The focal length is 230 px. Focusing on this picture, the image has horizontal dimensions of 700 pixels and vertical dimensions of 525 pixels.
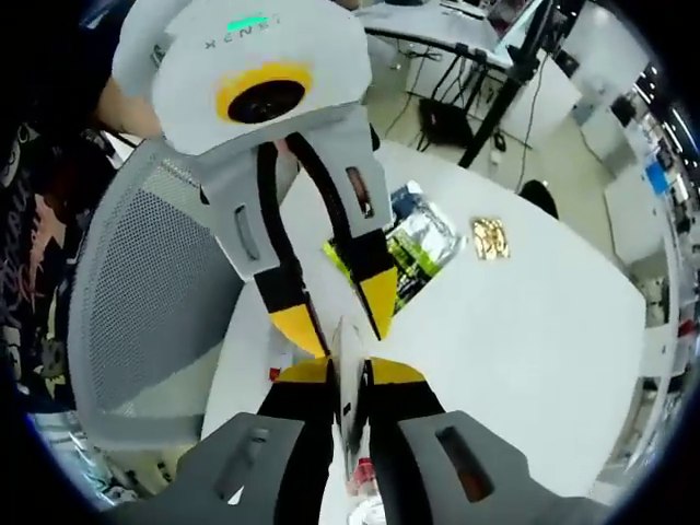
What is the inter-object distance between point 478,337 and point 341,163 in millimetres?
269

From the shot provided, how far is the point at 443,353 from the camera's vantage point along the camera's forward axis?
0.812ft

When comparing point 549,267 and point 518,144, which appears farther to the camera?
point 518,144

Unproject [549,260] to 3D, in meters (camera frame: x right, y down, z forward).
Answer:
(0.336, 0.004, 0.286)

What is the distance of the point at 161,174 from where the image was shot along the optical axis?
0.194 metres

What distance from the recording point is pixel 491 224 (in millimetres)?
296

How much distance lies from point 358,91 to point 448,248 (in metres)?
0.252

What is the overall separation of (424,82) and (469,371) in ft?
5.729

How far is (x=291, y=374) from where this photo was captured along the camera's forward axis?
0.087 meters

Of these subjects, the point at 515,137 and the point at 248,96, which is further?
the point at 515,137

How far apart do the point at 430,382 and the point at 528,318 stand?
0.588ft

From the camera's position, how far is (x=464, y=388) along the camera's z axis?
0.768 feet

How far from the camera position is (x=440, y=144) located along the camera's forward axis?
1.259 metres

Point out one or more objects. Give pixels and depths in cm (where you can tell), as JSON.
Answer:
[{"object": "table", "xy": [525, 339], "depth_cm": 25.1}, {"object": "gold packet", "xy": [489, 237], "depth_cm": 29.0}, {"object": "tube", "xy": [348, 383]}]

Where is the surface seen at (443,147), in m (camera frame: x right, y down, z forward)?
(0.575, -0.702, 1.256)

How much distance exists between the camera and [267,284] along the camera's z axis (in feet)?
0.355

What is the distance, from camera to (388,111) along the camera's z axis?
1.348m

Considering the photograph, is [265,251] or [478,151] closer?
[265,251]
